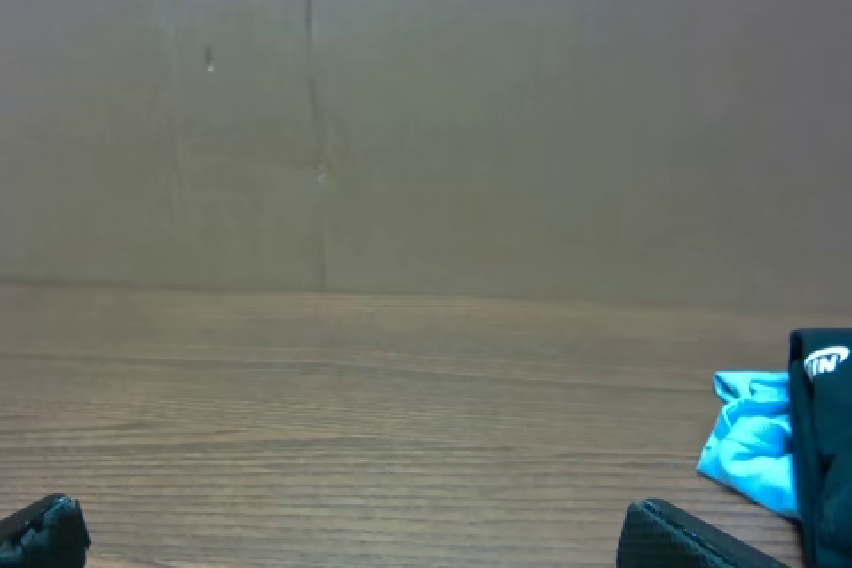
With respect to the gripper, is the small white logo at (824, 361) located on the left or on the right?
a. right b. left
a.

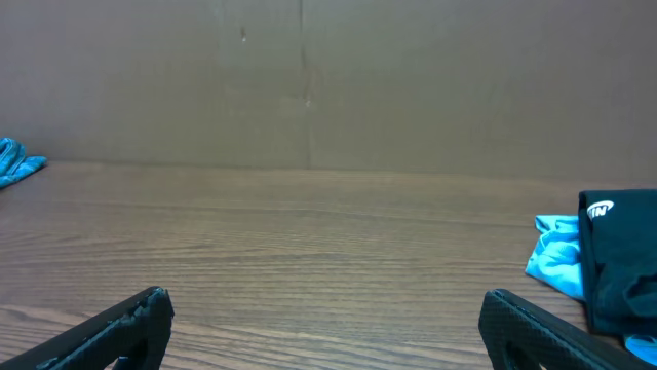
With respect to the gripper, is the white logo at (598, 209) located on the left or on the right?
a. left b. right
b.

